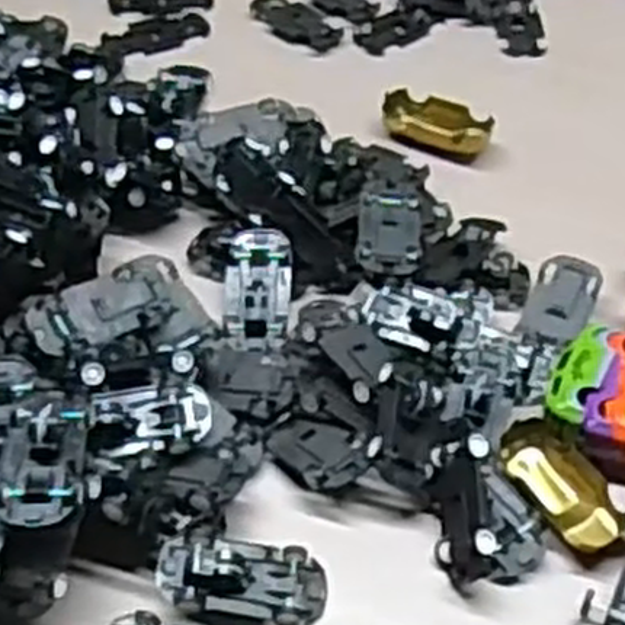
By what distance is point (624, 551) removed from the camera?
0.46 metres

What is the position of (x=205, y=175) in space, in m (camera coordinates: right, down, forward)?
(-0.056, -0.073, 0.610)

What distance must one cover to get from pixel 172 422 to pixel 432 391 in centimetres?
11.3

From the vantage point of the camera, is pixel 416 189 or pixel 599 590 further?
pixel 416 189

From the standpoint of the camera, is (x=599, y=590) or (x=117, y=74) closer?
(x=599, y=590)

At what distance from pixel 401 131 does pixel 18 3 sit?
273 millimetres

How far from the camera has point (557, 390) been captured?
0.49 metres

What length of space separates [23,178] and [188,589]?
0.22 metres

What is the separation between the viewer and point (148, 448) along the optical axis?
47.1cm

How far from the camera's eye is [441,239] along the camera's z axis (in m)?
0.57

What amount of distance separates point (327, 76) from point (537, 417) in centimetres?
28.2

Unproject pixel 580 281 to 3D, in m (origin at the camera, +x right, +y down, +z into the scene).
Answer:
(0.132, -0.015, 0.550)

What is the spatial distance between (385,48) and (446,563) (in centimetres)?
36.6

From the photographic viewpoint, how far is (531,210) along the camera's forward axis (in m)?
0.60

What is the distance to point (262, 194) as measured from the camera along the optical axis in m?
0.58

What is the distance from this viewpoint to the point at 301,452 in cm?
48.8

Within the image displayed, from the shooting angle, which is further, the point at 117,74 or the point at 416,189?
the point at 117,74

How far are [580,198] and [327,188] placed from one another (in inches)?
5.50

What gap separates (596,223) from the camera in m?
0.59

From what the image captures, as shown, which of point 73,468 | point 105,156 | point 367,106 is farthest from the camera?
point 367,106

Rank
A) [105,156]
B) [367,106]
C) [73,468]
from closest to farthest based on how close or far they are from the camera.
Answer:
[73,468] → [105,156] → [367,106]

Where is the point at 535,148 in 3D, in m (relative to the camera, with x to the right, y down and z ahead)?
(0.128, -0.094, 0.642)

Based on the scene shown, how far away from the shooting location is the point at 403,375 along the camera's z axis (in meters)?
0.50
